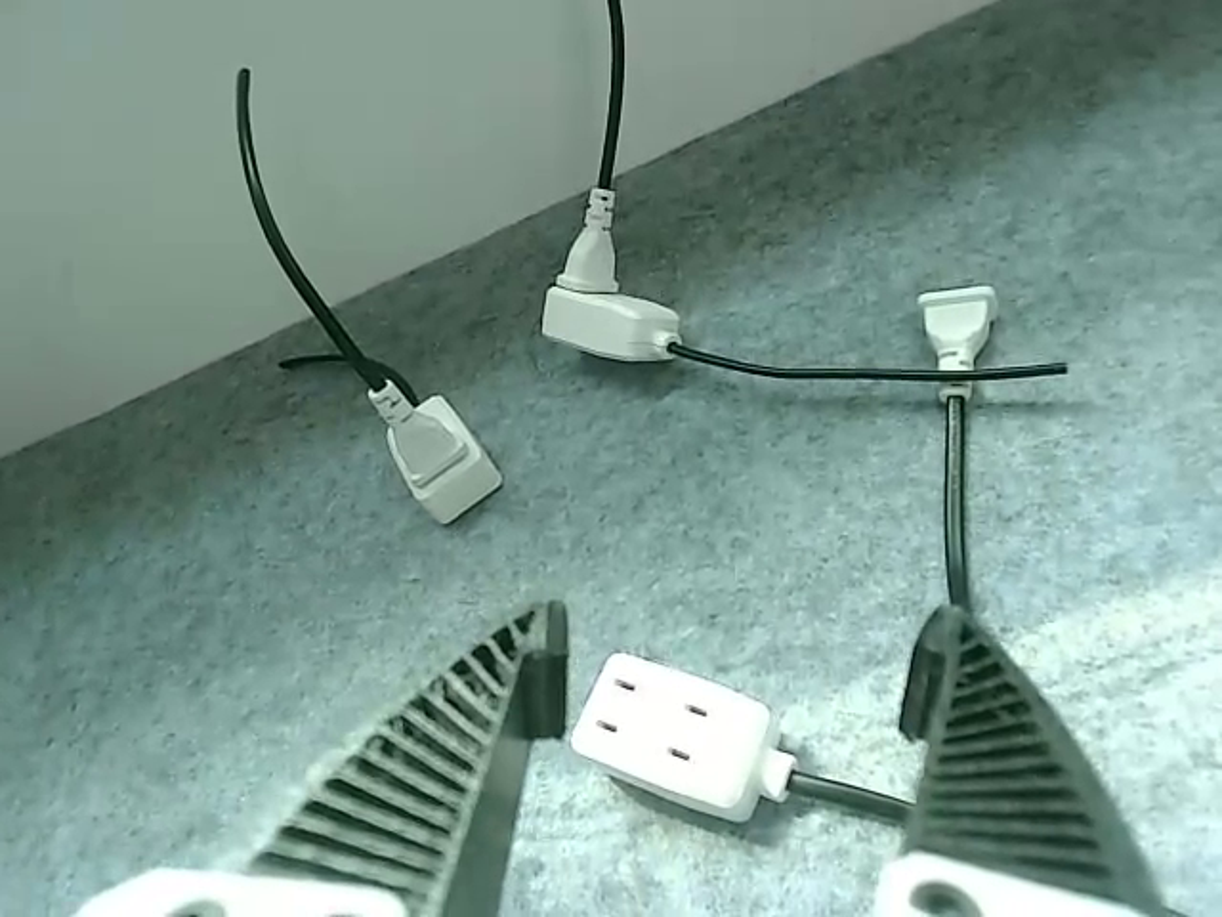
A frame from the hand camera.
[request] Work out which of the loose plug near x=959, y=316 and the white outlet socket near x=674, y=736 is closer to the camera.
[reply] The white outlet socket is in front.
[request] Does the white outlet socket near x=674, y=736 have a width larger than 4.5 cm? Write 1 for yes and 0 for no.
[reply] 0
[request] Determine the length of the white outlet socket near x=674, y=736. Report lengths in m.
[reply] Estimated 0.055 m.
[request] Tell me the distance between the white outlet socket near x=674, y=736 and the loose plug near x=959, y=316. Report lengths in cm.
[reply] I'd say 15.7 cm.
